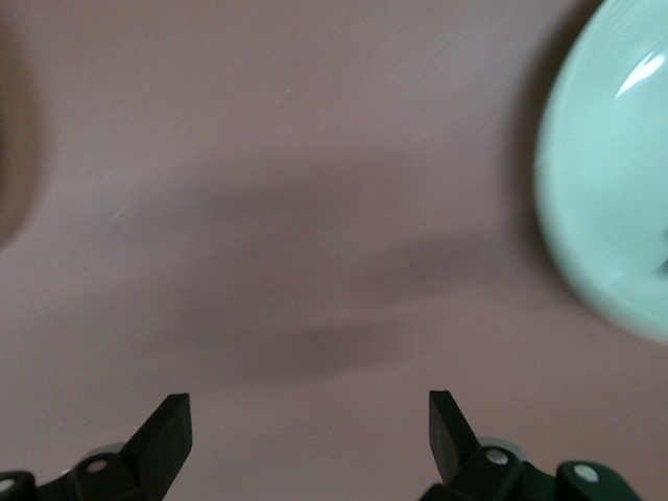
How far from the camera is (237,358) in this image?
9.95 inches

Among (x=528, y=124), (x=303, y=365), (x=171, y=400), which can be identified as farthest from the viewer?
(x=303, y=365)

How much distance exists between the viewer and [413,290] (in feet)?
0.762

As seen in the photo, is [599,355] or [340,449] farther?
[340,449]

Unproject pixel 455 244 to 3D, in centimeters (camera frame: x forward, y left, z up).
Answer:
(22.3, -6.6, 0.4)

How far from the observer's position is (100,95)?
0.216 metres

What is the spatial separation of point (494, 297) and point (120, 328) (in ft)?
0.749

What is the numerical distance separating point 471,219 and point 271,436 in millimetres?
188

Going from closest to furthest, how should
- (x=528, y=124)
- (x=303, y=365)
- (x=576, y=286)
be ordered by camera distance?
(x=528, y=124)
(x=576, y=286)
(x=303, y=365)

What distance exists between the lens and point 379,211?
0.221m

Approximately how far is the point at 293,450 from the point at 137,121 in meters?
0.224

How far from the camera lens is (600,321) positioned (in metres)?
0.228

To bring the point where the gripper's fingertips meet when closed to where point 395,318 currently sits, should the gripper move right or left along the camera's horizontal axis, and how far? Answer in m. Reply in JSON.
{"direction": "right", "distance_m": 0.045}

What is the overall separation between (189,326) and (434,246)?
0.510 ft

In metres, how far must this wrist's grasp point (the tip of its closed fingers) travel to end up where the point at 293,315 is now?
0.083

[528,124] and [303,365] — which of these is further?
[303,365]

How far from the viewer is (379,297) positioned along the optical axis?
235 millimetres

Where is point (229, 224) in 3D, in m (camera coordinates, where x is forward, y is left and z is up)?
(0.230, 0.061, 0.016)

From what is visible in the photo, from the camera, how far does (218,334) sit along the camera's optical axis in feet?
0.818

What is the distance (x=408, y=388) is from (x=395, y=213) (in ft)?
0.361

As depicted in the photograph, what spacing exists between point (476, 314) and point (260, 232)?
0.133 metres

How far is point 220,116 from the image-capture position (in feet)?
0.702

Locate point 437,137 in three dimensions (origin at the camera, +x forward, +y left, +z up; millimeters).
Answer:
(208, -52, 59)

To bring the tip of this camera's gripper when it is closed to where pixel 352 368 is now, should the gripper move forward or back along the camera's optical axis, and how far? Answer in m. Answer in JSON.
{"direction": "forward", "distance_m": 0.085}

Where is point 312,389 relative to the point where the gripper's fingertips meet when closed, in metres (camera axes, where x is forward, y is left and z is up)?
(0.091, 0.004, -0.027)

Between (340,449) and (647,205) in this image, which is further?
(340,449)

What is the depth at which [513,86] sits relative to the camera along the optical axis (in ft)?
0.651
